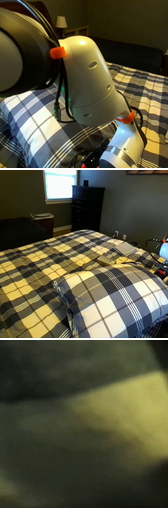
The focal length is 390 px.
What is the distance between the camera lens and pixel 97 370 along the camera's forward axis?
0.212 feet

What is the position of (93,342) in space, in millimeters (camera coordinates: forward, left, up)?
(64, -2, 13)

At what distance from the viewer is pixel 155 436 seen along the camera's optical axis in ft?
0.21

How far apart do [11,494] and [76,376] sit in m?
0.04

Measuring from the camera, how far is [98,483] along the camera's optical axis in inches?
3.22

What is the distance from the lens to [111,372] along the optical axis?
0.07 metres

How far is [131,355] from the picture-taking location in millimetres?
65

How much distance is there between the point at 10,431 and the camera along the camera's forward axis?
7.9cm

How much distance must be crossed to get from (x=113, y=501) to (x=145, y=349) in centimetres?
3.9

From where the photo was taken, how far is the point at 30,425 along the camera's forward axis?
74 mm

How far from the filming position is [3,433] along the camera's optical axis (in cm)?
8.1

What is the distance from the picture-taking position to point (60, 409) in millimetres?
69

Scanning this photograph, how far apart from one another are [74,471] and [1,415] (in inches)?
0.68

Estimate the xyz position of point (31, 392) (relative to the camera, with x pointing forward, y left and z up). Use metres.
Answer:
(0.069, 0.008, 0.005)

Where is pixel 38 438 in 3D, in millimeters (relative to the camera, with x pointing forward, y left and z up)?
(76, 8, -3)

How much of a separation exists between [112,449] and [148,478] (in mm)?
11
